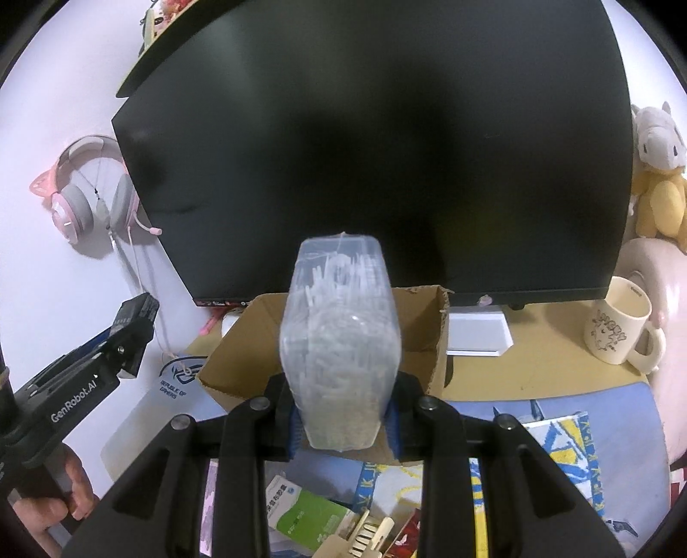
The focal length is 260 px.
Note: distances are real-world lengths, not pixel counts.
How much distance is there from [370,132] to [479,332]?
250 millimetres

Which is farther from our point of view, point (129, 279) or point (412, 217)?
point (129, 279)

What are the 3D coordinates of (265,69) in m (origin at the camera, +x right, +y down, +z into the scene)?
(-0.069, -0.191, 0.168)

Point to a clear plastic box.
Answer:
(340, 343)

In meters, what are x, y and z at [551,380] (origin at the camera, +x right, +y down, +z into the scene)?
(0.255, 0.116, 0.233)

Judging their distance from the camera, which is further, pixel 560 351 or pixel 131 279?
pixel 131 279

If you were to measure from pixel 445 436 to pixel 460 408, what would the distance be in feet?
0.778

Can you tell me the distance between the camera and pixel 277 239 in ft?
0.939

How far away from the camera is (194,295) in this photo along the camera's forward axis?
0.409m

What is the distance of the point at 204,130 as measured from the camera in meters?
0.219

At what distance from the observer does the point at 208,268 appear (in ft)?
1.162

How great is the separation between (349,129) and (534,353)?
344mm

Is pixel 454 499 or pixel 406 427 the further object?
pixel 406 427

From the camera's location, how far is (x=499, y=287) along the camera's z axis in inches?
9.55

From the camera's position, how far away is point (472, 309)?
290mm

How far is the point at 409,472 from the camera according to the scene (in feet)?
0.667

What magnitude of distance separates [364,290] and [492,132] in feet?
0.608

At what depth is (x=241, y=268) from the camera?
1.090 ft
